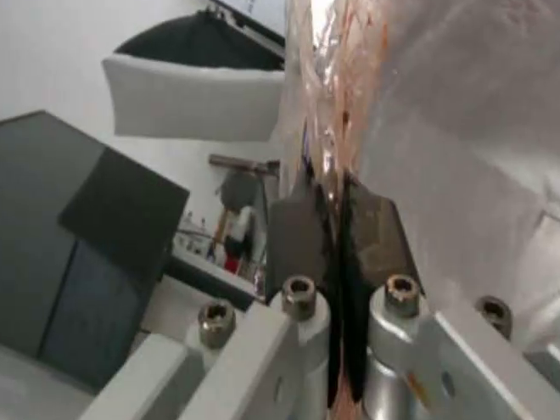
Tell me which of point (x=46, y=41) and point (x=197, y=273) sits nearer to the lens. point (x=197, y=273)
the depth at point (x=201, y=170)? about 2.94 m
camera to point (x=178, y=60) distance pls about 1.55 m
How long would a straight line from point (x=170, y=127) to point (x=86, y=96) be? about 1.24 m
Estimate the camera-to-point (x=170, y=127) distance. about 1.80 m
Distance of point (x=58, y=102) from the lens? about 2.70 m
